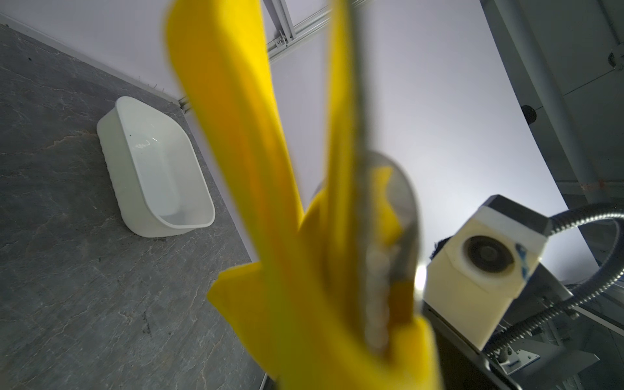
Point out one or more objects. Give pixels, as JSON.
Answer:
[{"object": "spoon", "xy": [401, 188]}]

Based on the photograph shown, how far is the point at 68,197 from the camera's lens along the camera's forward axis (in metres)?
0.297

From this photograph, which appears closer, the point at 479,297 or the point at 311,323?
the point at 311,323

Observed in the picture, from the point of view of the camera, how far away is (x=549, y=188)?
656 millimetres

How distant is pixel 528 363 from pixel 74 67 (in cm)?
121.0

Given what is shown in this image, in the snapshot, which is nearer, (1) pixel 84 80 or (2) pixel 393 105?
(1) pixel 84 80

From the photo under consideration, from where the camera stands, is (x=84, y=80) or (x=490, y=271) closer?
(x=490, y=271)

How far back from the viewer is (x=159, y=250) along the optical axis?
390 mm

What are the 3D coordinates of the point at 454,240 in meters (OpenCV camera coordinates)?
(0.080, 0.026, 0.126)

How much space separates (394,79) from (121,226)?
74.0cm

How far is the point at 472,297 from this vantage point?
12.6 centimetres

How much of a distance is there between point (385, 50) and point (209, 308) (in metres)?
0.786

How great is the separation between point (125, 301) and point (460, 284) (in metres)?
0.404

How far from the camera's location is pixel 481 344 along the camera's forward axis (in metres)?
0.125

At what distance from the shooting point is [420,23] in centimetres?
65.1

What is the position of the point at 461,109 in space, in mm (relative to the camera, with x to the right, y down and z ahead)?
(442, -234, 666)

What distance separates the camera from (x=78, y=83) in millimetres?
382

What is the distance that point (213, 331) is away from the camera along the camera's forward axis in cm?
42.1
